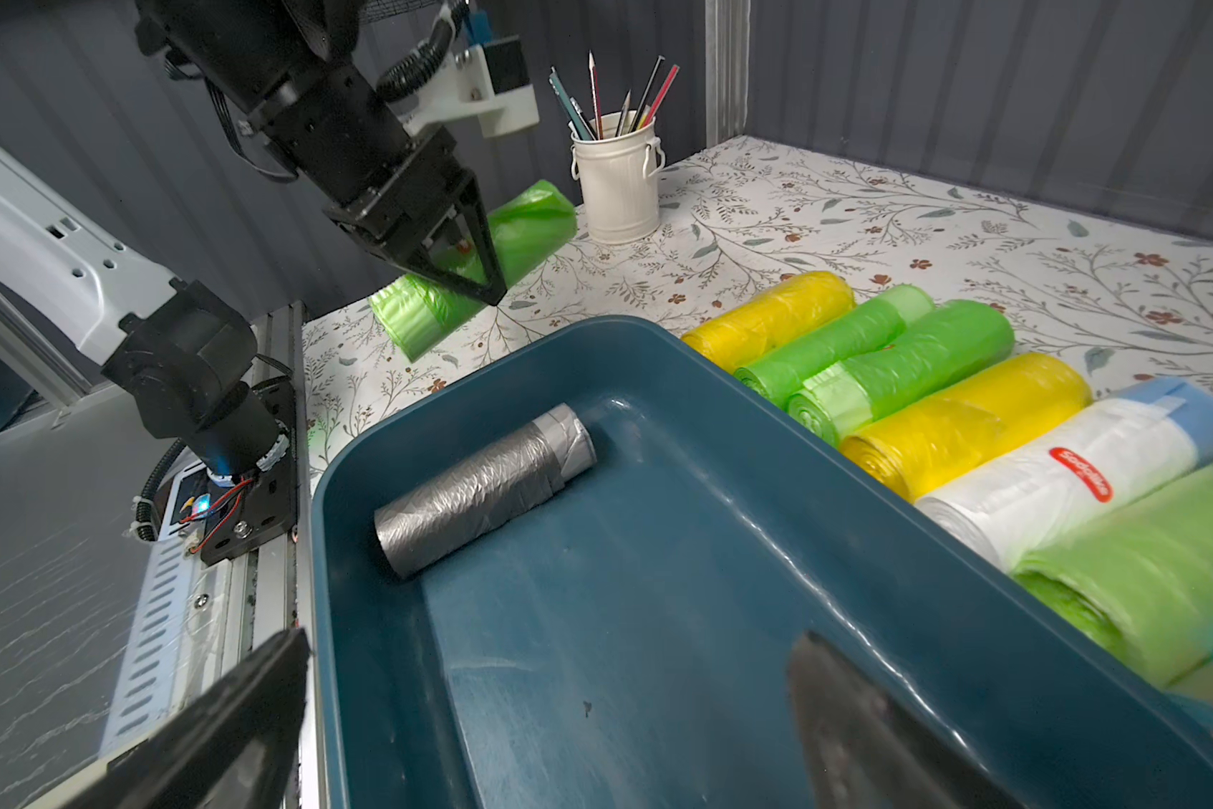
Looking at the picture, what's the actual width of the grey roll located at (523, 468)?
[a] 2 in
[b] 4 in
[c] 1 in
a
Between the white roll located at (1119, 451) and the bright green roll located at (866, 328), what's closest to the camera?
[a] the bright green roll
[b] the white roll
b
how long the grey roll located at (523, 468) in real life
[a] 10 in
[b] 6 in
b
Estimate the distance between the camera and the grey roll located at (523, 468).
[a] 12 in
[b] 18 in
a
